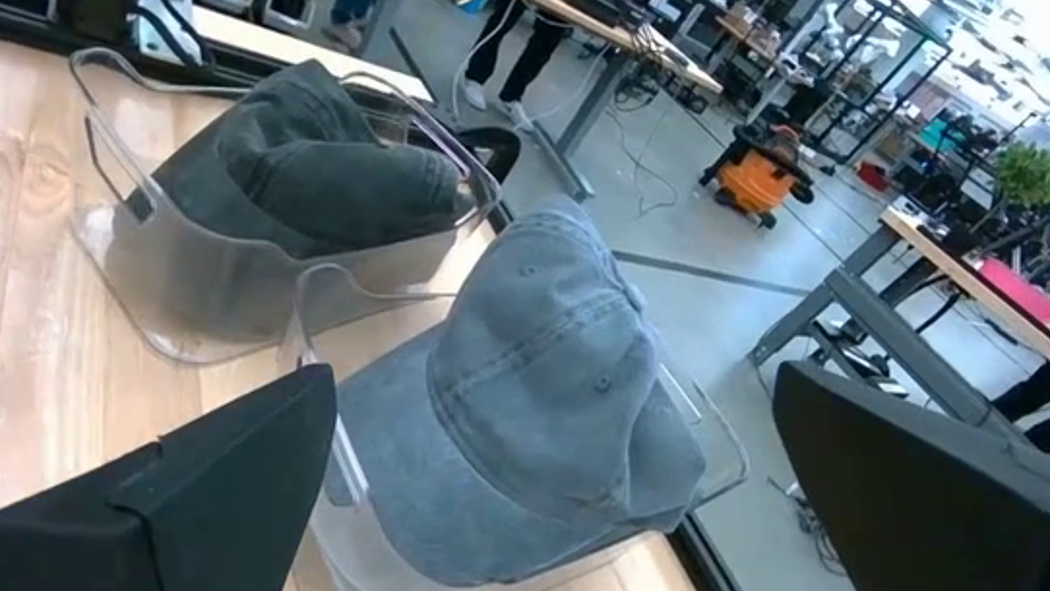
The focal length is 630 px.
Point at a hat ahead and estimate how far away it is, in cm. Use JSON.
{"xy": [529, 454], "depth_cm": 29.7}
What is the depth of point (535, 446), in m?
0.297
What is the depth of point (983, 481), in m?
0.066
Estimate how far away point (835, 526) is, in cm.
8.9
